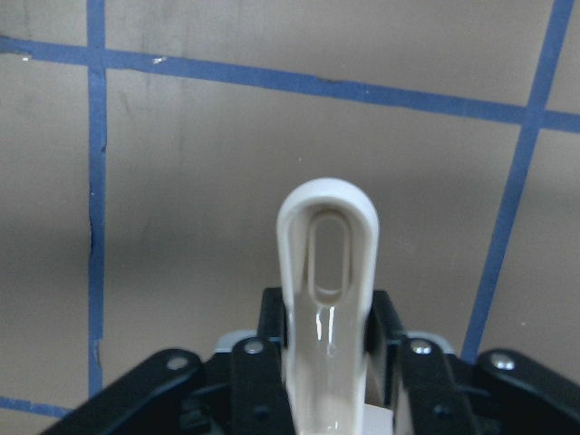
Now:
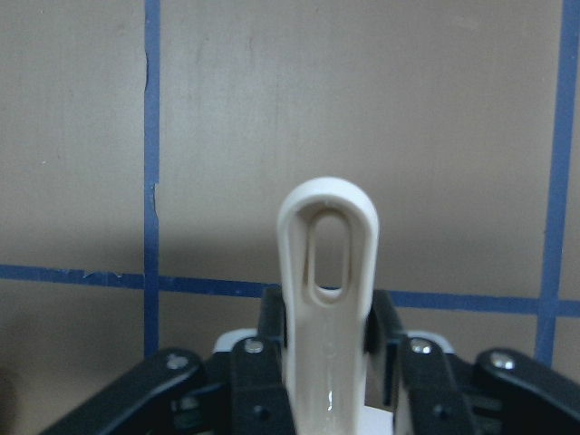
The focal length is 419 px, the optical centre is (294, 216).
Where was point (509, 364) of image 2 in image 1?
on the gripper
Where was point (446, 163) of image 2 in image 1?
hidden
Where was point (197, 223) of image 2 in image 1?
hidden
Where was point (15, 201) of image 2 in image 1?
out of view
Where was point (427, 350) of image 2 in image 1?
on the gripper
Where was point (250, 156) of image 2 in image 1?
[196, 328]
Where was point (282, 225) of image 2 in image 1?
moved
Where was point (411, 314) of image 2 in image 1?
out of view
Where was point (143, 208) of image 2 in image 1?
[88, 359]
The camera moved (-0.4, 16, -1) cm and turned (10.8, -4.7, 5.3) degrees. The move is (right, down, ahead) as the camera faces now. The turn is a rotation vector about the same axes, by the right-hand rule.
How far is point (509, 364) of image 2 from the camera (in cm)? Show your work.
Same point in image 1: it moves with the camera, so can't triangulate
Depth ~ 10.1 cm
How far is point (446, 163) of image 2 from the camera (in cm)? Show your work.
Same point in image 1: hidden, so can't triangulate
Depth ~ 24.3 cm
